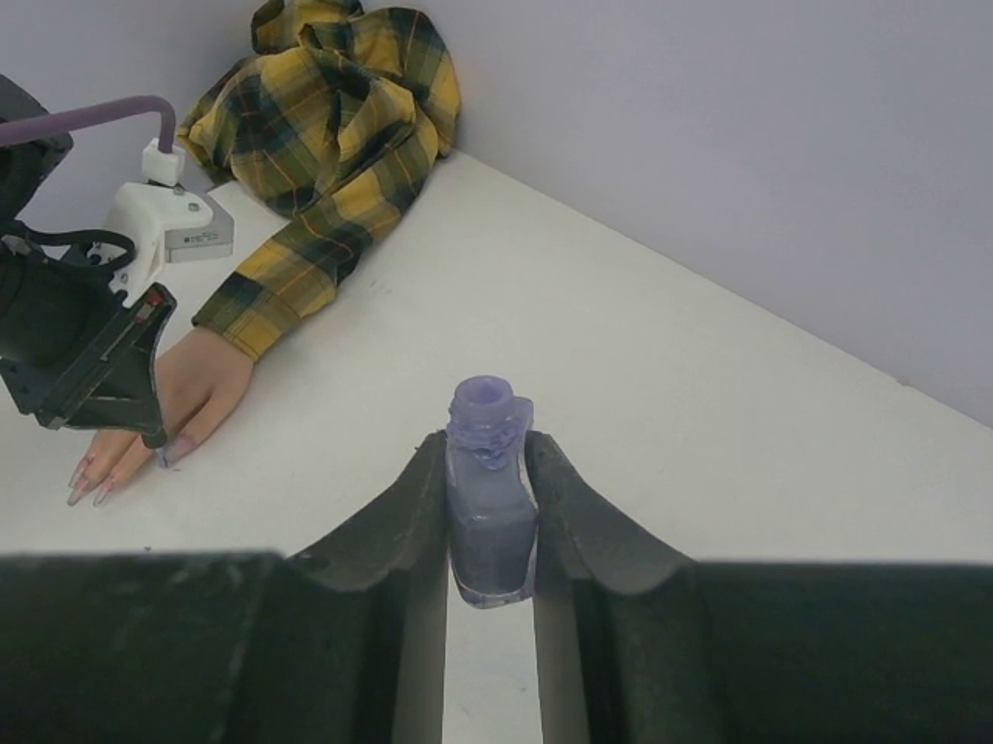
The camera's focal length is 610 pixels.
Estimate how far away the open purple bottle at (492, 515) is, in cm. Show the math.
Actual size ~ 4.7 cm
Edge pixels: (486, 375), (497, 606)
Apparent size = sqrt((497 - 486)**2 + (606 - 375)**2) = 231 px
Depth = focal length * actual size / apparent size = 610 * 4.7 / 231 = 12.4 cm
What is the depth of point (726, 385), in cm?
50.9
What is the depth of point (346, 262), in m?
0.576
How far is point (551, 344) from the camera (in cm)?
54.2
